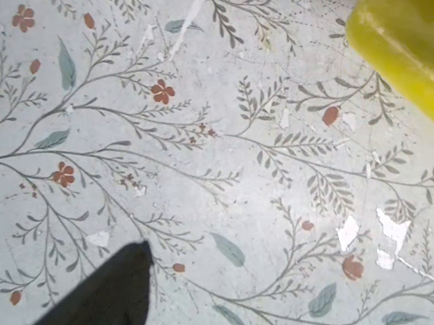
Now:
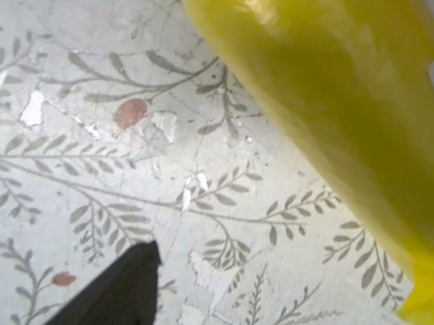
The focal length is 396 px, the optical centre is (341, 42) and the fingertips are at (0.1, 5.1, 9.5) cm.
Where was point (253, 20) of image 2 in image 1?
[375, 33]
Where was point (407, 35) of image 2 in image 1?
out of view
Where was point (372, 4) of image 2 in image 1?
out of view
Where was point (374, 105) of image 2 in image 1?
out of view
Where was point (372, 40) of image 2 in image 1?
out of view
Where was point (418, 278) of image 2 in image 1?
out of view
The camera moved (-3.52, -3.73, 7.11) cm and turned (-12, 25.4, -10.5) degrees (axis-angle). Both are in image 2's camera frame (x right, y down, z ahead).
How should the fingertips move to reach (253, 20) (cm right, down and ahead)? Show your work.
Same point in image 1: (375, 33)
Lens distortion: small
Corrected for the turn = (375, 33) rotated by (12, -25.4, 10.5) degrees = (201, -66)
Parallax in y = -66 - 20 = -86 px
Pixels from centre = -66 - 42 = -108 px
Depth = (focal length · move down - pixels from centre · move ahead) / parallax = (396 · (-3.73) - (-108) · 7.11) / (-86) = (-1477.08 - (-767.88)) / (-86) = -709.2 / (-86) = 8.2 cm
Right of the camera = (x - centre x) · depth / focal length = (253 - 341) · 8.2 / 396 = -1.8 cm
Down from the camera = (y - centre y) · depth / focal length = (20 - 42) · 8.2 / 396 = -0.5 cm
Offset = (right, down, depth) - fingertips = (-1.8, -0.5, 8.2) - (0.1, 5.1, 9.5) = (-1.9, -5.6, -1.3) cm
Between the fingers? no
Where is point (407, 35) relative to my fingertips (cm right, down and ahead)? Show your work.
Same point in image 1: out of view, so can't triangulate
Depth by eye ≈ 9.2 cm
Right of the camera = (x - centre x) · depth / focal length = (407 - 341) · 9.2 / 396 = 1.5 cm
Down from the camera = (y - centre y) · depth / focal length = (35 - 42) · 9.2 / 396 = -0.2 cm
Offset = (right, down, depth) - fingertips = (1.5, -0.2, 9.2) - (0.1, 5.1, 9.5) = (1.4, -5.3, -0.3) cm
Between the fingers? no
